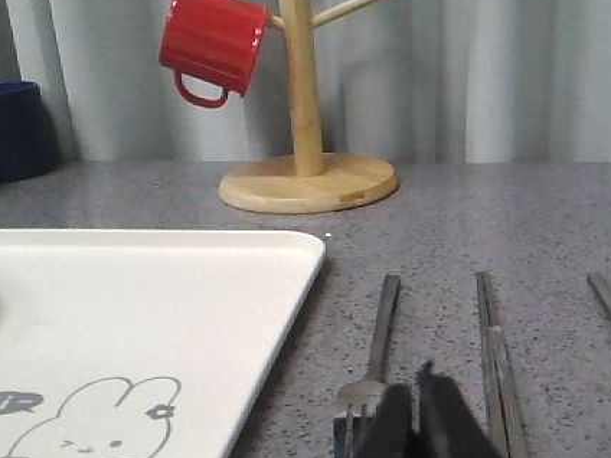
Prompt: how far is the tray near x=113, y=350 off the gripper centerline, left or right?
1: 0.147 metres left 2: 0.147 metres right
Response: 1

